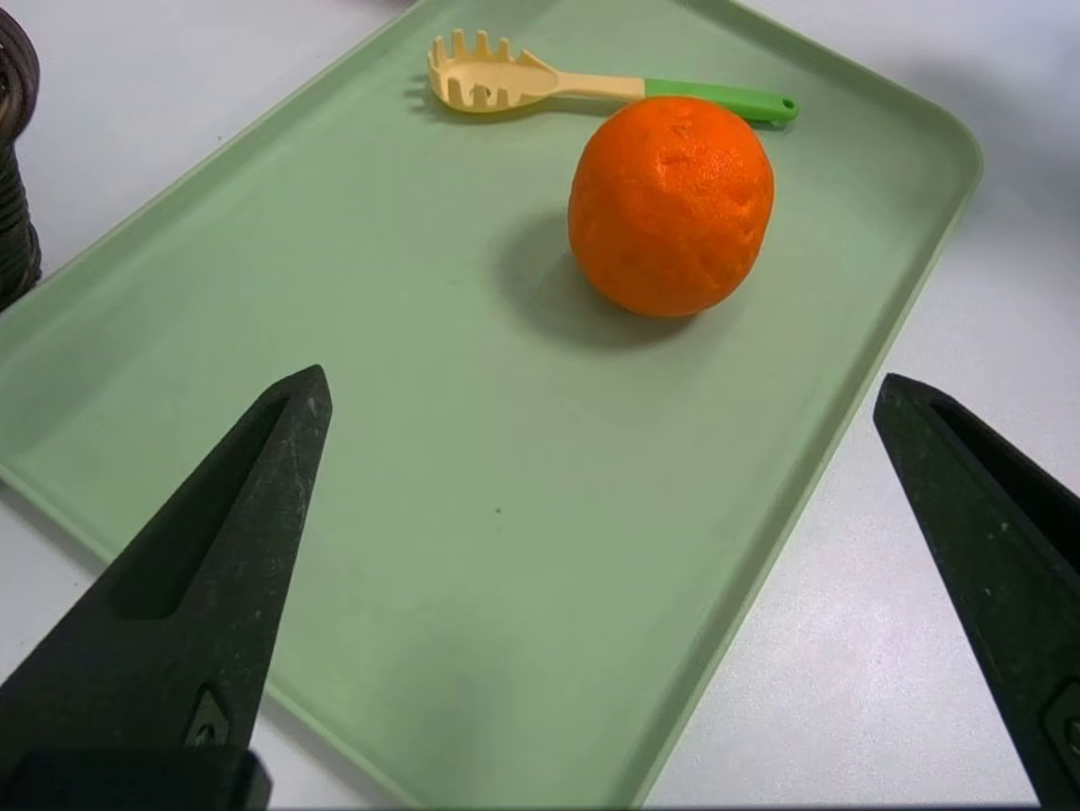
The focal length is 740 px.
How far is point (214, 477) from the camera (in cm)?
9.2
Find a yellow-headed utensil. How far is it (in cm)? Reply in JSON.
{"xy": [487, 81], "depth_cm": 34.1}
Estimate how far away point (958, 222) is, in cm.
33.1
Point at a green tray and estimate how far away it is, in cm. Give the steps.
Pixel: (578, 447)
Endpoints: (176, 183), (793, 520)
Apparent span = √((793 - 176)² + (520 - 183)²) = 703 px
True span ≈ 27.3 cm
Depth = focal length × true span / apparent span = 740 × 27.3 / 703 = 28.7 cm
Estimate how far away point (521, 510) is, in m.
0.26
